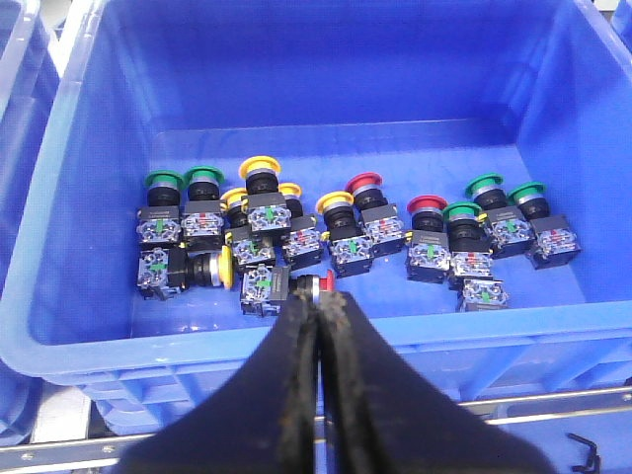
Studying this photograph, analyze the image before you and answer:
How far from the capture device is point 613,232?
0.400m

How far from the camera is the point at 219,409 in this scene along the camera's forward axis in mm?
65

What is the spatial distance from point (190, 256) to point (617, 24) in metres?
0.437

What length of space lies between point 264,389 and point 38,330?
0.226 metres

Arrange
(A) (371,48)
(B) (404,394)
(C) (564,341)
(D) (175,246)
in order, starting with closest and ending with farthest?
1. (B) (404,394)
2. (C) (564,341)
3. (D) (175,246)
4. (A) (371,48)

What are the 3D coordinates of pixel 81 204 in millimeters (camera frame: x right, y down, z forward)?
(-154, -7, 320)

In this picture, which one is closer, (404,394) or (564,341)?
(404,394)

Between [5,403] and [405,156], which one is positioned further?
[405,156]

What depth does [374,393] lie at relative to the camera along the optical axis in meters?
0.069

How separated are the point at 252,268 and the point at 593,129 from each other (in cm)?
31.3

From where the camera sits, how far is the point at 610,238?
0.403 m

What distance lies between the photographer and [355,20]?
1.446 ft

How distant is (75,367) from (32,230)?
8.7cm

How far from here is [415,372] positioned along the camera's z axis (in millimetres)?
77

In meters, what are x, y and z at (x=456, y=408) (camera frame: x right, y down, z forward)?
(0.019, 0.026, 0.066)

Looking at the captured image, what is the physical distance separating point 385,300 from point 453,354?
13.2cm

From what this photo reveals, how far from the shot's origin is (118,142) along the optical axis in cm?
40.4

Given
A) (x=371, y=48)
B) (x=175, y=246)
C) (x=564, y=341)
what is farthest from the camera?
(x=371, y=48)

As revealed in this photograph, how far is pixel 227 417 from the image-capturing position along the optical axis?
0.205 ft

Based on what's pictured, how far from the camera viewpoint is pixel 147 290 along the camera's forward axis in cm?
40.0

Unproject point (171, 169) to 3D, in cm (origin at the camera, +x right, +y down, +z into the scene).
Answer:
(-15.0, -4.7, 49.9)

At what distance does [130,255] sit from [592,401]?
1.269 feet

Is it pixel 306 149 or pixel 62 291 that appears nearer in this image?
pixel 62 291
